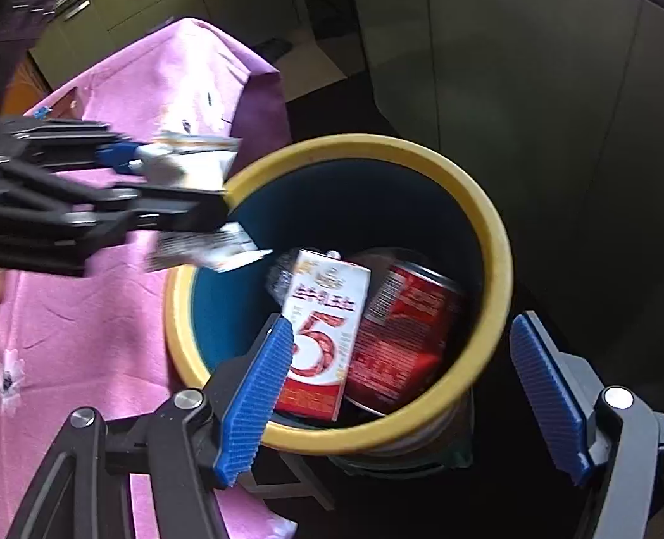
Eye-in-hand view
- Nearer to camera: pixel [381, 172], or pixel [511, 445]?
- The closer one is pixel [381, 172].
- Depth check: is pixel [191, 427] in front of pixel [586, 241] from the camera's point of view?
- Yes.
- How far away from the viewer does pixel [135, 310] sit (inches)?
- Close to 8.4 inches.
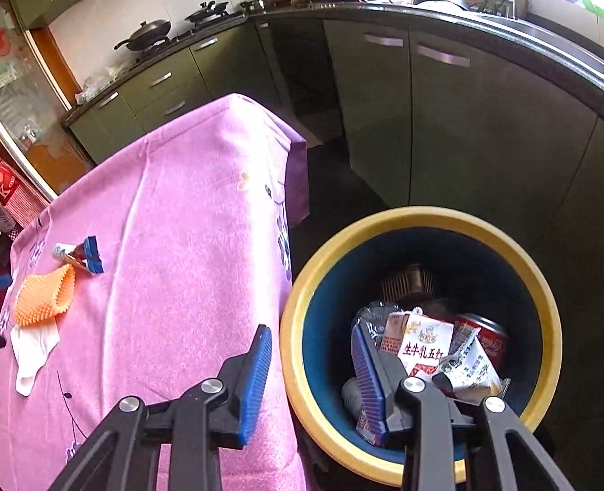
- Nearer to camera: pixel [452, 57], or pixel [316, 78]?
- The closer one is pixel [452, 57].
- Depth check: is pixel [85, 250] in front of pixel [86, 148] from the camera's point of view?
- Yes.
- How far away from the viewer does pixel [147, 239] sit (inches)?
- Close to 9.5 inches.
